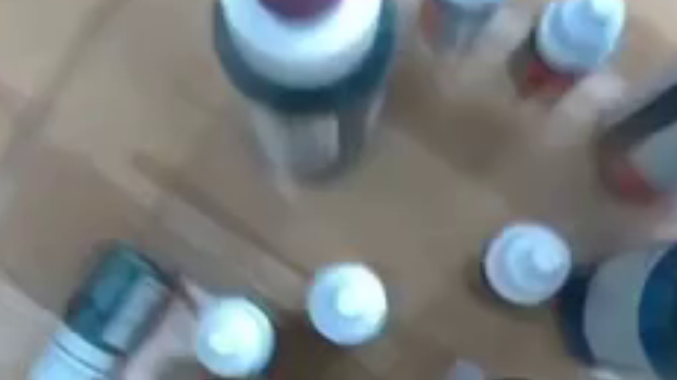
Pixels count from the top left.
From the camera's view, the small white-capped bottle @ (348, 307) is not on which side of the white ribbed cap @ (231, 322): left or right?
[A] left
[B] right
[A] left
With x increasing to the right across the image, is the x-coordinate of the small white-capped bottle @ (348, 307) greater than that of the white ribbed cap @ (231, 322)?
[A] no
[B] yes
[B] yes
